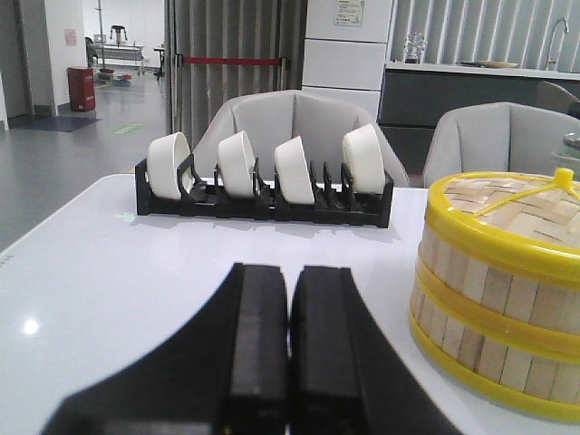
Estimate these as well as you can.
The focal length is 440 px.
Q: Check whether the distance from the camera to point (318, 32) exceeds 200 centimeters. (yes/no)
A: Yes
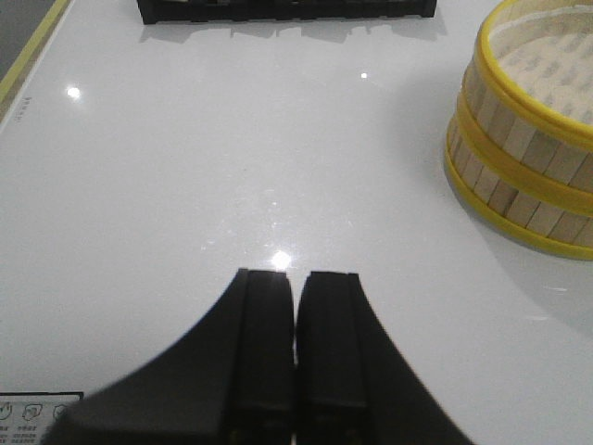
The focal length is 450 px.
Q: Check whether the distance from the camera to point (345, 24) exceeds 40 centimeters. (yes/no)
A: Yes
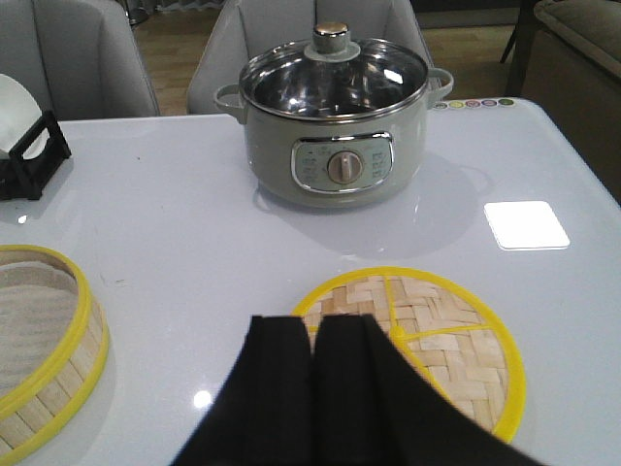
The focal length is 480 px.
Q: Check whether the distance from the camera to point (190, 125) exceeds 200 centimeters. (yes/no)
A: No
